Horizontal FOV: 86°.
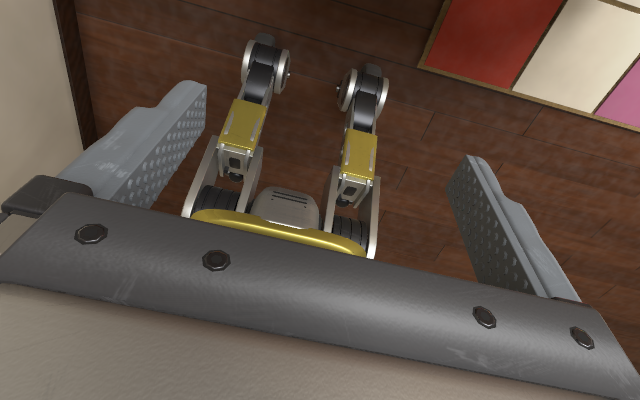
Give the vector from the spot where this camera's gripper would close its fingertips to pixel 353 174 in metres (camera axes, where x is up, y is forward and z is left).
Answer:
(0.024, 0.523, -0.058)

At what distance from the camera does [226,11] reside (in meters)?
1.157

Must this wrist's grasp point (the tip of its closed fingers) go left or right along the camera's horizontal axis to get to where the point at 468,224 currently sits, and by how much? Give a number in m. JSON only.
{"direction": "right", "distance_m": 0.051}

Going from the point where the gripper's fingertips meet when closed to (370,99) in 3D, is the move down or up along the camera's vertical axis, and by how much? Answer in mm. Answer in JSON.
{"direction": "up", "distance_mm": 200}

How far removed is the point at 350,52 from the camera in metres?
1.215

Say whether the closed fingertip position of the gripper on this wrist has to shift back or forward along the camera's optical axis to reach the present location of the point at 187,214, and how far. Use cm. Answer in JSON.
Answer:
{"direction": "forward", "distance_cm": 42.5}

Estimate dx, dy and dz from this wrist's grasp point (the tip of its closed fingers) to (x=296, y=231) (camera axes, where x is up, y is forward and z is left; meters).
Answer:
(-0.074, 0.383, 0.043)

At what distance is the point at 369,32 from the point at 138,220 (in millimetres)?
1262

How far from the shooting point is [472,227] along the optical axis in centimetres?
13.0

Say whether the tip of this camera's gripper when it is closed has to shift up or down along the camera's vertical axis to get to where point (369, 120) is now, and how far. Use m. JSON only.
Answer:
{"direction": "up", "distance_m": 0.147}

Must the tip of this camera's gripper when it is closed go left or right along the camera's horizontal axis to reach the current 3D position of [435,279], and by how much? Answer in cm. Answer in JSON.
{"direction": "right", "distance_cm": 1.7}

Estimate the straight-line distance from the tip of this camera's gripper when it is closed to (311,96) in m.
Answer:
1.230

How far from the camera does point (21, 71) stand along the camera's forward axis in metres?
1.036

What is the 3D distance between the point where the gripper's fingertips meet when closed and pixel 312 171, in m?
1.393

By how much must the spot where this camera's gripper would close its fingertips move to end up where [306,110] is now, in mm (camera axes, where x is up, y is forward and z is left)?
(325, 1210, 59)

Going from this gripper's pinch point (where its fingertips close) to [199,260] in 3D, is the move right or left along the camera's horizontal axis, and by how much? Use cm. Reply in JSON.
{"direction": "left", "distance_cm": 2.7}

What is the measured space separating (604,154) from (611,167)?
0.083 m

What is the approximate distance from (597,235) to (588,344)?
6.760 feet

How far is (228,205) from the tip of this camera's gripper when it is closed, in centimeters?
47.5

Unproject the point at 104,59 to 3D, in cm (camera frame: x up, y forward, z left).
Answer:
(51.9, 128.3, 79.6)
